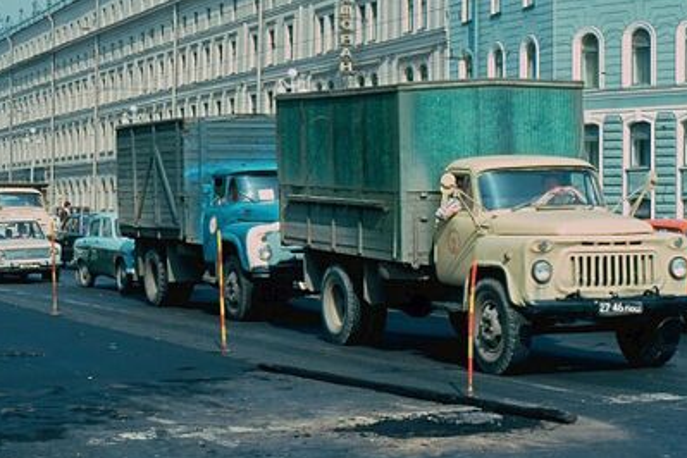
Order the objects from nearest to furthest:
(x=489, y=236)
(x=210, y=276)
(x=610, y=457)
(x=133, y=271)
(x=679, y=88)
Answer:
(x=610, y=457)
(x=489, y=236)
(x=210, y=276)
(x=133, y=271)
(x=679, y=88)

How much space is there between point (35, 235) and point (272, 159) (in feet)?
43.7

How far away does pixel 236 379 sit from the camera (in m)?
15.8

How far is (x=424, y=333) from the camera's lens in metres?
22.0

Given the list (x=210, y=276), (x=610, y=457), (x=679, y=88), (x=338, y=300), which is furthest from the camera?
(x=679, y=88)

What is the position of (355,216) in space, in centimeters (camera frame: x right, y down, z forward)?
(15, -16, 1919)

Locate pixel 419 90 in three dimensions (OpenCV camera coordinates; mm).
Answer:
(902, -1652, 18040)

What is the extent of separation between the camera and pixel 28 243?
36.7 m

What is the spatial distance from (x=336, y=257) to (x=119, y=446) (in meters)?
9.20

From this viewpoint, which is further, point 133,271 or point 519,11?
point 519,11

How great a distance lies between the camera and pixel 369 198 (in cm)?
1877

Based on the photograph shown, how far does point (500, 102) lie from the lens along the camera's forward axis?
1844cm

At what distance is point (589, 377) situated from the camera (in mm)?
15935

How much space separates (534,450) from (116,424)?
12.0 ft

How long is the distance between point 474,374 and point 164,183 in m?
11.4

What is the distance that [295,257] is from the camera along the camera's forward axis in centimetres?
2305

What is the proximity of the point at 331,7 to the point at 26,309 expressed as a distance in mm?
44793

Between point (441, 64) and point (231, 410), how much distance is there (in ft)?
163

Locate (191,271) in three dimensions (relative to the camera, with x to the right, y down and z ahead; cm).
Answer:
(-269, 75, 2670)

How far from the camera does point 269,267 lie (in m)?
23.0

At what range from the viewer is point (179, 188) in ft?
84.7

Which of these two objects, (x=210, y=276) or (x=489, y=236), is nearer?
(x=489, y=236)
